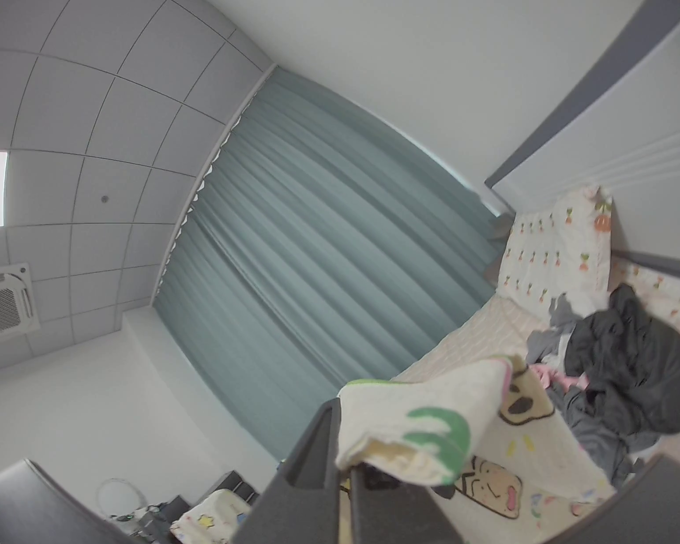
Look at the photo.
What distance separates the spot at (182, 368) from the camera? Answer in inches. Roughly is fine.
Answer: approx. 93 in
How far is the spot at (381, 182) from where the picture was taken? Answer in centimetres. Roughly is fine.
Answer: approx. 153 cm
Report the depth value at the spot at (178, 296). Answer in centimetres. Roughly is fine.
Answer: approx. 242 cm
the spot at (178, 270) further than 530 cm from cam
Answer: no
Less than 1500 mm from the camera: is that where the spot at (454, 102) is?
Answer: yes
